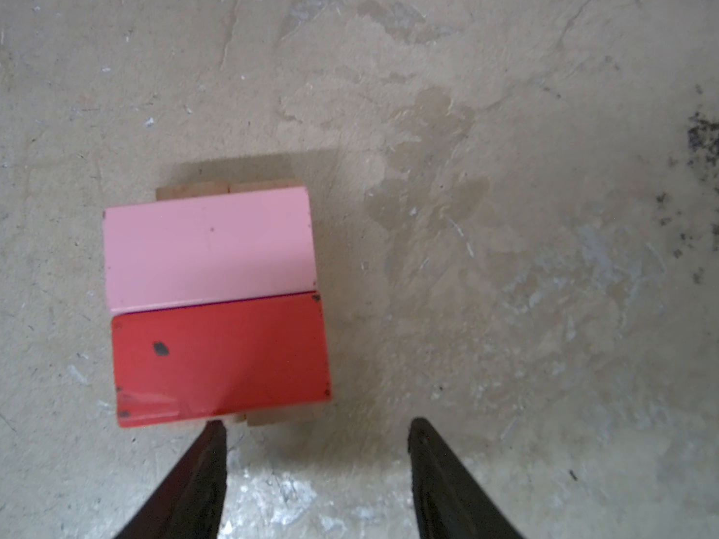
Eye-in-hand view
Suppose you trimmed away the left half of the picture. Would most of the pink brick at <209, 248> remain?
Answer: No.
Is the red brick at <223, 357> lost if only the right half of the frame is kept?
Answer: Yes.
